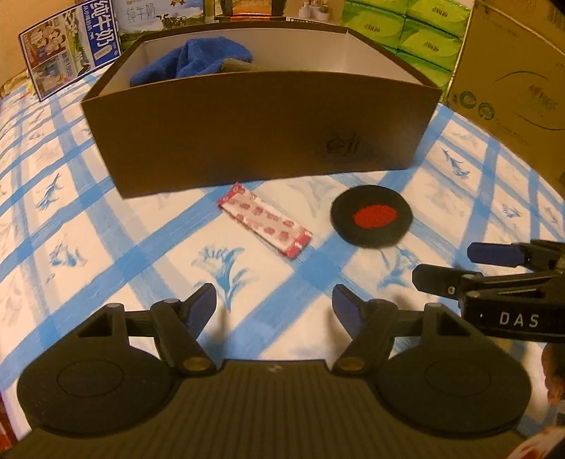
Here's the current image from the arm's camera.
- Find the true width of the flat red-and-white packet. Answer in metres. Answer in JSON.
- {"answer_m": 0.030}
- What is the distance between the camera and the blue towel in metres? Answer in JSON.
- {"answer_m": 0.279}
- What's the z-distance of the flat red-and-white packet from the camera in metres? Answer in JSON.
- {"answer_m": 0.235}
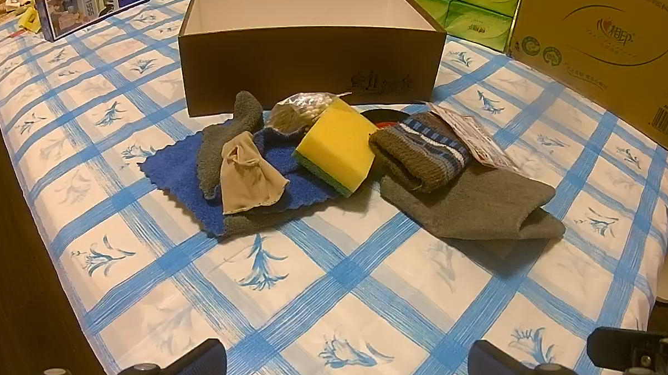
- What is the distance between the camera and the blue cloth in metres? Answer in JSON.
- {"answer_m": 0.410}
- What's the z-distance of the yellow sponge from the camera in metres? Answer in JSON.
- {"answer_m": 0.391}
